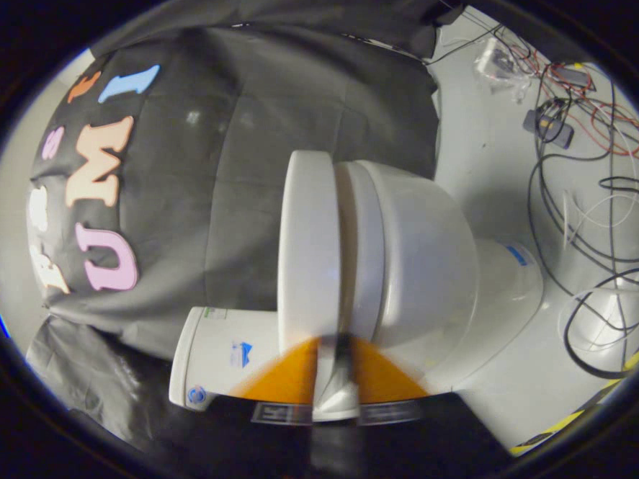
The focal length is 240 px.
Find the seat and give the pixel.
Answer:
(361, 246)

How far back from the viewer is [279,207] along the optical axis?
2.275 ft

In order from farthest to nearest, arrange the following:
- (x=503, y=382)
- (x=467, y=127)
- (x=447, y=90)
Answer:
(x=447, y=90), (x=467, y=127), (x=503, y=382)

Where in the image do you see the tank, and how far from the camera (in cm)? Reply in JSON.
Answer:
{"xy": [218, 351], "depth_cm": 43.1}

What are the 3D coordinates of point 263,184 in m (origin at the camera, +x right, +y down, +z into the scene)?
(-0.169, -0.186, 0.673)

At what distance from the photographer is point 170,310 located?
0.72 metres

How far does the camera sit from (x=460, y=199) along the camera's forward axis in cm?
56.6

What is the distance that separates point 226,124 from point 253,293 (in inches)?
24.82

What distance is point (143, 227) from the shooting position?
64.1 cm

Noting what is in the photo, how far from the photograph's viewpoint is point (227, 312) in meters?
0.54

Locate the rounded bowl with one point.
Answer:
(431, 261)

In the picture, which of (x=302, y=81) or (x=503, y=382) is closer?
(x=503, y=382)

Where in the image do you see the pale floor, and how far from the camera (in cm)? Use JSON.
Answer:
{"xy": [492, 167], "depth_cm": 44.6}

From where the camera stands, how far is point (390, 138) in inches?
25.51

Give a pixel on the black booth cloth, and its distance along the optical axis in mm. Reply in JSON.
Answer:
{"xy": [247, 160], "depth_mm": 652}

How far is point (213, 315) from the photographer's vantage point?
0.53m

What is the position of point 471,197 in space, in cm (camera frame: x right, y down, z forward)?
(39.7, -13.5, 52.3)

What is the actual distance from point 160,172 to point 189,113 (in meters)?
0.24

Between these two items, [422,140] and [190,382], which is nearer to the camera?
[190,382]

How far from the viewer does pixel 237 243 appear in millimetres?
704

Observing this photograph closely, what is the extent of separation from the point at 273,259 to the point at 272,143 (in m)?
0.41

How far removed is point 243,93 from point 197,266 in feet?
2.19
